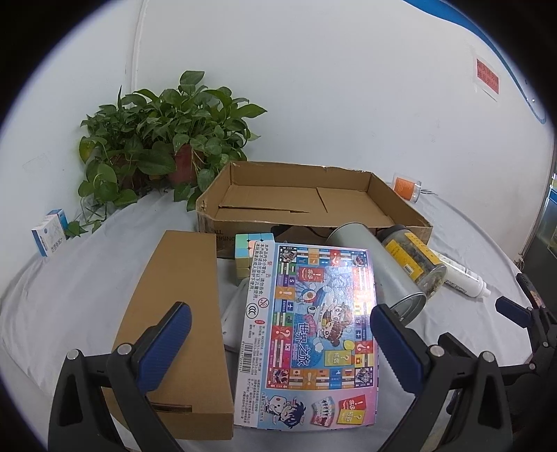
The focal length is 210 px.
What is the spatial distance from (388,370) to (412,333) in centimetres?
18.1

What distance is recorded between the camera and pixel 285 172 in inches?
24.13

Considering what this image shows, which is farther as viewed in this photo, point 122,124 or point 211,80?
point 211,80

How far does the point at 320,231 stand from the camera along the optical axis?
0.324 m

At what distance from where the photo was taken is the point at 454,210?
660 mm

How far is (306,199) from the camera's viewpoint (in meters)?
0.569

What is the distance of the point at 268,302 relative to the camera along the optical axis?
0.188m

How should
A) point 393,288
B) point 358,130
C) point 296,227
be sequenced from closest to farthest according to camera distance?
1. point 393,288
2. point 296,227
3. point 358,130

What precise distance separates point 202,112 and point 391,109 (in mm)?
660

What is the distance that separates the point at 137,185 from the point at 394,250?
0.695 meters

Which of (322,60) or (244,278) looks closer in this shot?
(244,278)

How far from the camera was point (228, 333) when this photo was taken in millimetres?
210

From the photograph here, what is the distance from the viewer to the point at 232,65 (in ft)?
1.720

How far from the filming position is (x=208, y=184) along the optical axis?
47.2 cm

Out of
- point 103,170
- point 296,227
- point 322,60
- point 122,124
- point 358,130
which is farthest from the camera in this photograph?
point 358,130

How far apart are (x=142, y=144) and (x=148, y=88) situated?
0.312m

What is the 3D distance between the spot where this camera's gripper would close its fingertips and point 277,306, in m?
0.060

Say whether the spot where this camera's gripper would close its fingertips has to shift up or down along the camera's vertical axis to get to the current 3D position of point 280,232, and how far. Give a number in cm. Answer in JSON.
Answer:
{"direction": "up", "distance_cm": 4.7}

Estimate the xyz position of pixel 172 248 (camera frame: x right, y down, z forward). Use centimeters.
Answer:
(-13.4, 1.0, 24.6)

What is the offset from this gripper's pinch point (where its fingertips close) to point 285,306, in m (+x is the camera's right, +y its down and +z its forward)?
(0.006, 0.024, 0.056)

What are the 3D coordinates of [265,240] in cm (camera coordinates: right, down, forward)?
(-1.9, 0.0, 30.6)

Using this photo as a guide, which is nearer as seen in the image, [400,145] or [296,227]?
[296,227]

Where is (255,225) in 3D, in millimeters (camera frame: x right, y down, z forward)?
(-34, -21, 312)

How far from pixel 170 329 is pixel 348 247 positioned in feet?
0.796

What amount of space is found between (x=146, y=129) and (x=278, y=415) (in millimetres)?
605

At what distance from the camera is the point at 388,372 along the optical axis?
0.192 m

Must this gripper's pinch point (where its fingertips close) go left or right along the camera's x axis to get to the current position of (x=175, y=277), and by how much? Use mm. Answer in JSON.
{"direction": "left", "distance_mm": 109}
